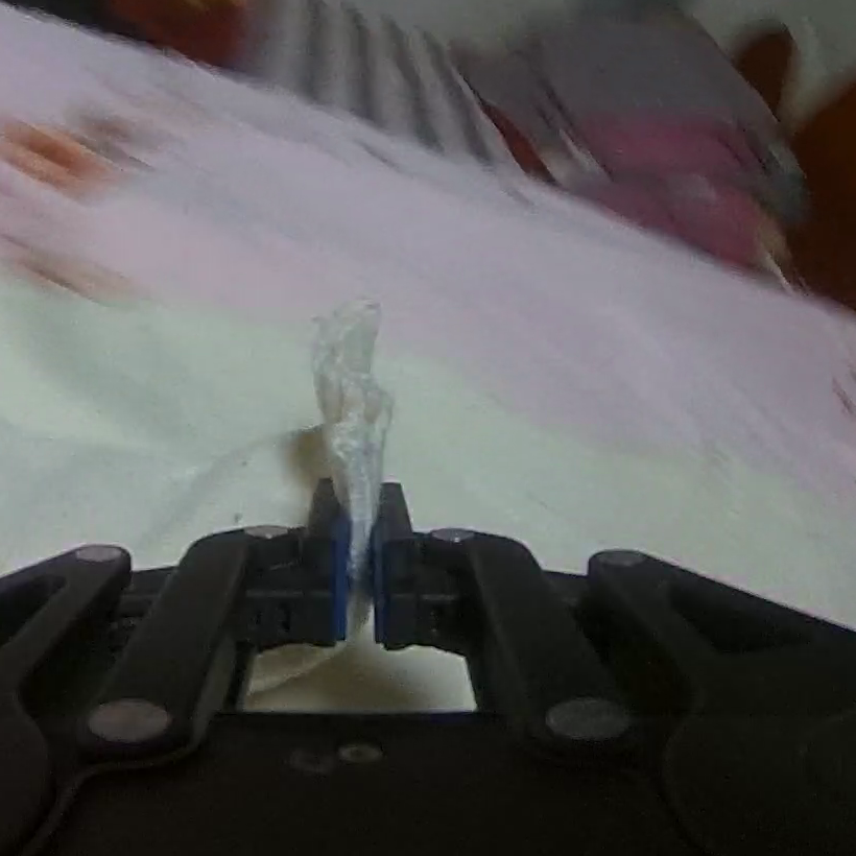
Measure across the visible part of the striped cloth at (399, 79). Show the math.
Physical span ~ 46.2 cm
Opposite edges: (267, 27), (483, 112)
Apparent span = sqrt((483 - 267)**2 + (112 - 27)**2) = 232 px
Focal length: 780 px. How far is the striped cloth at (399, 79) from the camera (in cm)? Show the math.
Distance = focal length * physical span / apparent span = 780 * 46.2 / 232 = 155.3 cm
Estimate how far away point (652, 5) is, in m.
1.788
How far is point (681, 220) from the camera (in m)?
1.317
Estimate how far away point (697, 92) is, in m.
1.417
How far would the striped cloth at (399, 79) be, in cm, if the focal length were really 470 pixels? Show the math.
Distance = focal length * physical span / apparent span = 470 * 46.2 / 232 = 93.6 cm
